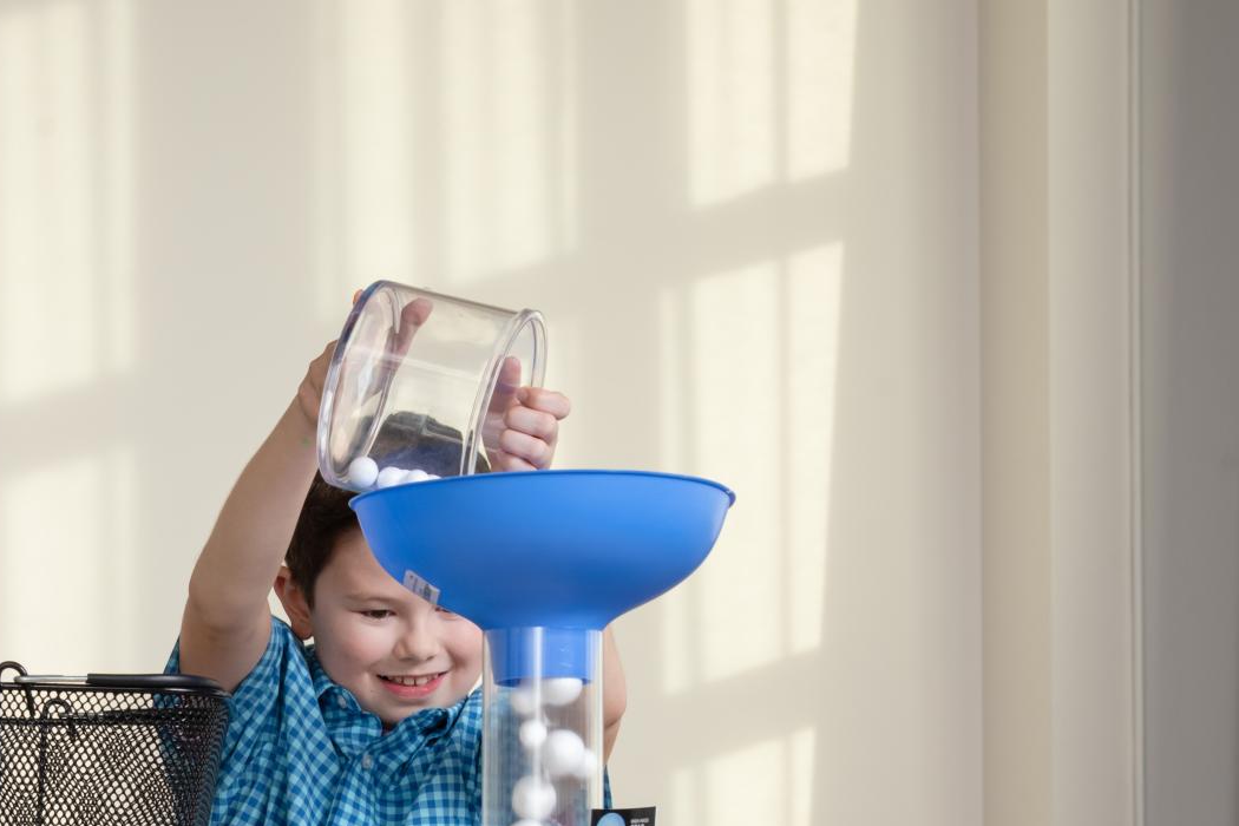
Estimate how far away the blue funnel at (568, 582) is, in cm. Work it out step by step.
Edge pixels: (357, 501), (734, 501)
Real size ~ 24.8 cm
Size in the image = 734 - 357 = 377 px
Focal length ~ 4500 px
Depth = focal length * real size / size in the image = 4500 * 24.8 / 377 = 296.0 cm
